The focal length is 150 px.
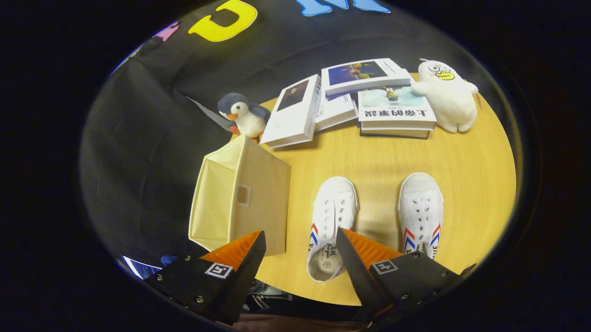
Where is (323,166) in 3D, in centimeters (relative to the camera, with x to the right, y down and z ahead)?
(5.3, -1.6, 36.0)

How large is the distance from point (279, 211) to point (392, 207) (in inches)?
9.51

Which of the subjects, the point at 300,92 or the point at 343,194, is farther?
the point at 300,92

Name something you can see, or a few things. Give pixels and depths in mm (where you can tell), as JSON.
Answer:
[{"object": "cream fabric storage box", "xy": [240, 196], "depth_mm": 235}, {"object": "white plush duck", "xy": [450, 94]}, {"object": "toy penguin", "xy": [242, 114], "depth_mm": 411}]

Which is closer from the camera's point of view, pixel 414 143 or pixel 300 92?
pixel 414 143

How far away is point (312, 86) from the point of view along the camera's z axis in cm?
37.3

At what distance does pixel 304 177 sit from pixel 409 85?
0.378m

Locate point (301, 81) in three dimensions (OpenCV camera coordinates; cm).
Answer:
(0.0, -35.3, 43.1)

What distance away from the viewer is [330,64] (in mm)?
407

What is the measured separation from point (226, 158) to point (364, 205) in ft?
1.165

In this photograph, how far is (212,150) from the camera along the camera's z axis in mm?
915

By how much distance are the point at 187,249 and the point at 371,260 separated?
3.660ft

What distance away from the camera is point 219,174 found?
39.5 centimetres

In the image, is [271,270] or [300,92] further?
[300,92]

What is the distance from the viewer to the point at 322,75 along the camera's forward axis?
0.357m

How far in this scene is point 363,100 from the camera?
0.932 ft

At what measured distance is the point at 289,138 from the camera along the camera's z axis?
0.354 m

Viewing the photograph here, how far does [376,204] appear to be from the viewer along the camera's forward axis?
0.877 feet
